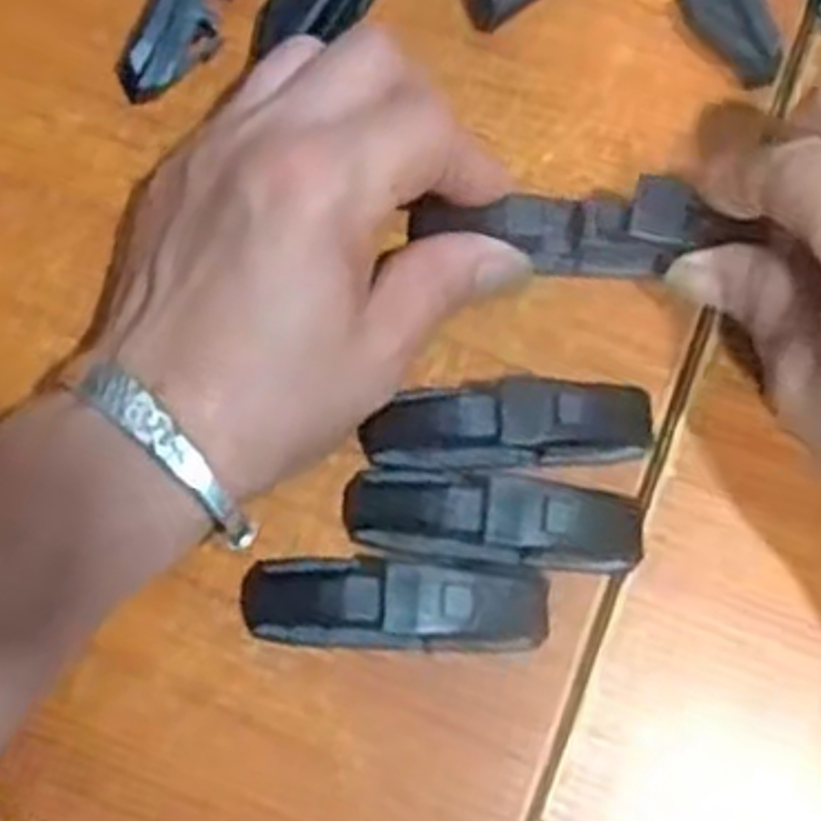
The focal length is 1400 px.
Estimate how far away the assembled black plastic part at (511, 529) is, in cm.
36.1
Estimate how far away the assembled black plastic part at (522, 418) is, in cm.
37.0
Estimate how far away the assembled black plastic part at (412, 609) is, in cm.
35.4
